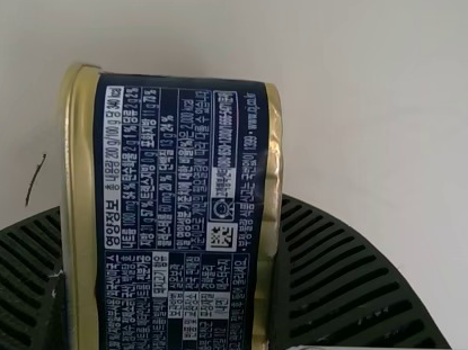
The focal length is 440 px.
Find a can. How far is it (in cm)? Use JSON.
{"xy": [182, 242], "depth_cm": 9.9}
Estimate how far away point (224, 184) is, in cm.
9.7
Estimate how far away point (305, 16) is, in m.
0.182
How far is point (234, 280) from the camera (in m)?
0.102
